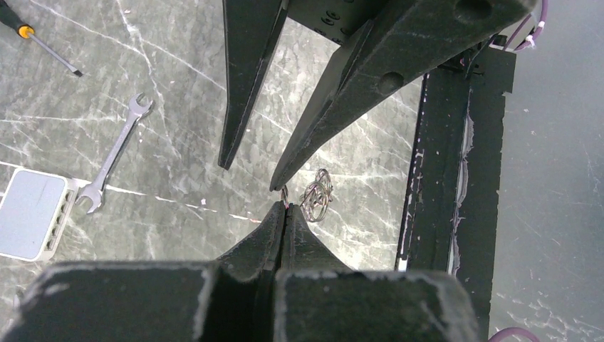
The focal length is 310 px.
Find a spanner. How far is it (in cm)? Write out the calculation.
Location: (93, 192)
Opposite edges: (90, 198), (141, 106)
Size in the image = sqrt((141 - 90)**2 + (198 - 106)**2) = 105 px
Real size ~ 13.7 cm
Depth = focal length * real size / size in the image = 310 * 13.7 / 105 = 40.4 cm
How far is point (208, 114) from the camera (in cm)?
42.2
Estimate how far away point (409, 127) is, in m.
0.423
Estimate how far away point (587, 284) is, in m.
0.379
